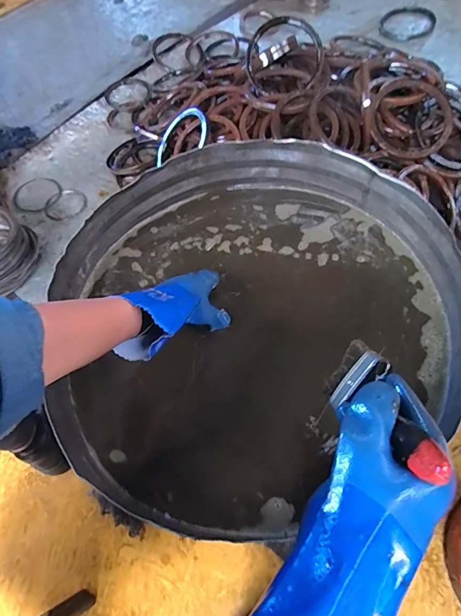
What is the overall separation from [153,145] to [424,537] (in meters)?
1.107

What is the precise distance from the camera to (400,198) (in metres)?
0.597

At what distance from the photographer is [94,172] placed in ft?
3.745

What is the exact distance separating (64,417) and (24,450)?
0.297 metres

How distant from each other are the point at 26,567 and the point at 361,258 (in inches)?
32.36

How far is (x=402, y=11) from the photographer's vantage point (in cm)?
146.9

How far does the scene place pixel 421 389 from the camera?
0.528 metres

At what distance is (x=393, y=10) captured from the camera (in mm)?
1481

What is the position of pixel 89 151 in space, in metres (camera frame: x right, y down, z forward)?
(-0.422, -0.469, 1.182)

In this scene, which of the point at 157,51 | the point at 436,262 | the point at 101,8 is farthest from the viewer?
the point at 101,8

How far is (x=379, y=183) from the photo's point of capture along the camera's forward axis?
61.3cm

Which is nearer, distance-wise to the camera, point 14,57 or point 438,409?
point 438,409

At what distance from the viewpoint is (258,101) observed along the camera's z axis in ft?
3.156

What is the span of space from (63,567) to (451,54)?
1.804m

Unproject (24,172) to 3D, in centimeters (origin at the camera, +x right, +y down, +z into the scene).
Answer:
(-60.0, -39.4, 114.4)

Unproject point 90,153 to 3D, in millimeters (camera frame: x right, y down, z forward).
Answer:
(-419, -463, 1179)

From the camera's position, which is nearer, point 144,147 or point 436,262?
point 436,262

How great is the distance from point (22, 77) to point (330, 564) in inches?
69.79

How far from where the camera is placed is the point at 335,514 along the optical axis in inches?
10.09

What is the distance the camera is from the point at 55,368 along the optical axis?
36.8 cm

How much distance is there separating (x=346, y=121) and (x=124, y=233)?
0.634m

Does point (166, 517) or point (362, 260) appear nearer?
point (166, 517)

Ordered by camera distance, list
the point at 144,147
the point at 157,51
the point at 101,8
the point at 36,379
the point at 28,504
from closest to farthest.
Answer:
1. the point at 36,379
2. the point at 28,504
3. the point at 144,147
4. the point at 157,51
5. the point at 101,8
